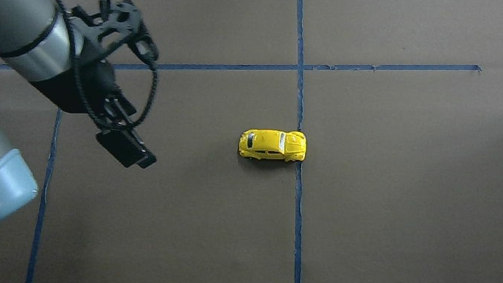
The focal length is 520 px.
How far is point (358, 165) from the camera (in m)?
0.83
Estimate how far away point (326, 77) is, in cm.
89.2
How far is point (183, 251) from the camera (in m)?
0.79
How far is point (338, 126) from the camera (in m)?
0.86
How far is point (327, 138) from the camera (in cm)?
85.3
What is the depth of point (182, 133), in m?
0.85
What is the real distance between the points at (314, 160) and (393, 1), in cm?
33.8
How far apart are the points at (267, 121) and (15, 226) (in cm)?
42.0
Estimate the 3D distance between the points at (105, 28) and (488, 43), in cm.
65.4
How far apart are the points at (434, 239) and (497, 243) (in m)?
0.10
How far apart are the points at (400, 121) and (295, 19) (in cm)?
26.5
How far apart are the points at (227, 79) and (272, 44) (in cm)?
10.4
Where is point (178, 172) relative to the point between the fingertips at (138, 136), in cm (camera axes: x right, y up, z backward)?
1.6, -6.0, -14.5
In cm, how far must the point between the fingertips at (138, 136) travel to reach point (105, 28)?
18.3
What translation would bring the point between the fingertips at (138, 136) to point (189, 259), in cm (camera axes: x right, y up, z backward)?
4.5, -18.7, -10.0
